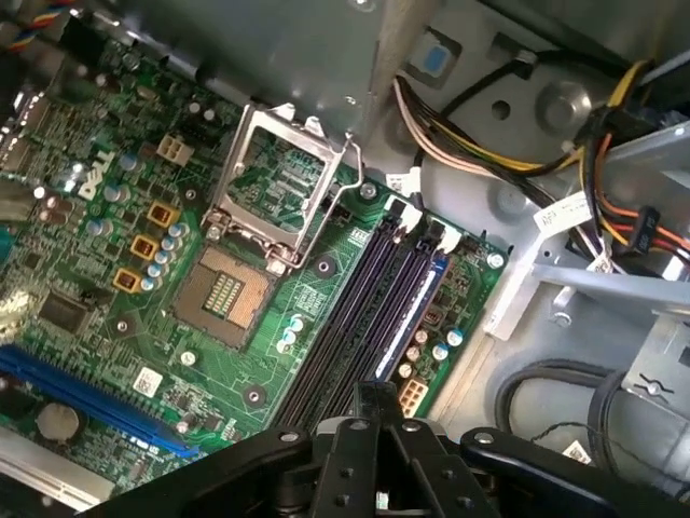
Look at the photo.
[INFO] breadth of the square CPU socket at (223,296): 4cm.
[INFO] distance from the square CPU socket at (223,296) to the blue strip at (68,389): 9cm.
